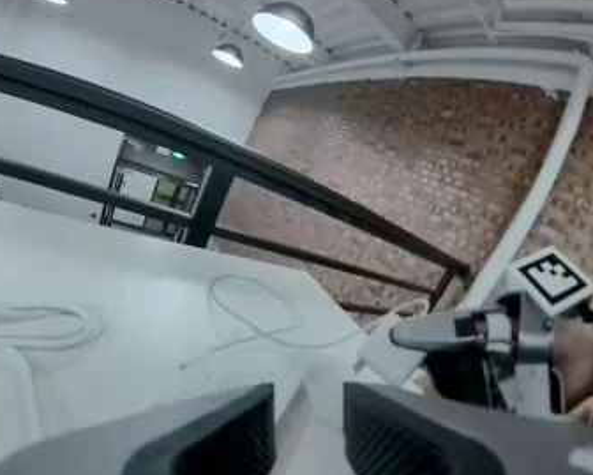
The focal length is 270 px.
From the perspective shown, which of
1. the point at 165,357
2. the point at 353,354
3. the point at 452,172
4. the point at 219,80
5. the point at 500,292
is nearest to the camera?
the point at 165,357

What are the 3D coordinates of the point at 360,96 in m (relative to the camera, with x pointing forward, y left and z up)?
(2.901, -0.751, 1.665)

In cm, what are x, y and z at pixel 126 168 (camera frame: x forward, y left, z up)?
(462.4, 331.5, 138.2)

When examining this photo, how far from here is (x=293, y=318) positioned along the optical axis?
17.95 inches

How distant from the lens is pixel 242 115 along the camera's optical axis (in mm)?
5160

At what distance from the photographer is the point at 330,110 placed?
3311 mm

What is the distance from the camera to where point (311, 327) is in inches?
17.87

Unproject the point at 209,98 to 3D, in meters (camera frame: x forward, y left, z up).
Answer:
(4.739, 1.682, 2.725)

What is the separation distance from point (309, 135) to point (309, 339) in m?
3.53

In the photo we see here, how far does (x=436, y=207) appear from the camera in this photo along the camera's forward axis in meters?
1.85

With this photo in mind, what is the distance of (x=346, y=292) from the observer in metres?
2.33

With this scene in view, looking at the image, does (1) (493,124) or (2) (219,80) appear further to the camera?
(2) (219,80)

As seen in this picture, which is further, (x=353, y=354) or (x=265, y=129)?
(x=265, y=129)

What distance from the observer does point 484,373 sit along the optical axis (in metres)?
0.19

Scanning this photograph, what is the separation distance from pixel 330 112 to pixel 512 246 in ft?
9.12

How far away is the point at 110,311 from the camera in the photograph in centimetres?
26.1

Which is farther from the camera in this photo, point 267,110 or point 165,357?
point 267,110

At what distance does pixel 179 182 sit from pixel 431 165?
480.0 cm

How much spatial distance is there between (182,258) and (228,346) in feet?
0.73

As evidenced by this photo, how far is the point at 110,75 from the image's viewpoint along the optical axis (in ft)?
12.30

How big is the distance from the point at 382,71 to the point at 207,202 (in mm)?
2909

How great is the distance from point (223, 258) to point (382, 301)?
1751mm

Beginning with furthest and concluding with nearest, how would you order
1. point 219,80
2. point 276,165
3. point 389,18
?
point 219,80
point 389,18
point 276,165
